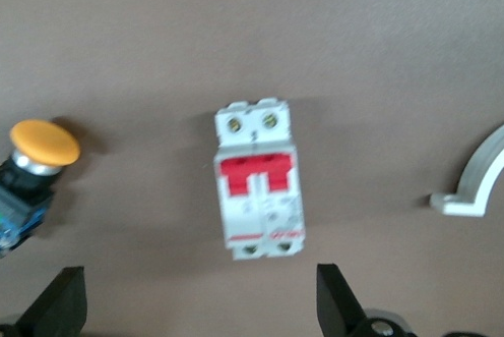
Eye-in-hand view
If this photo were rotated 90 degrees clockwise, would the orange-capped switch be below or above the circuit breaker?
A) below B) above
B
Going left to right through the image, is the circuit breaker the first of the orange-capped switch and the circuit breaker you would count?
A) no B) yes
A
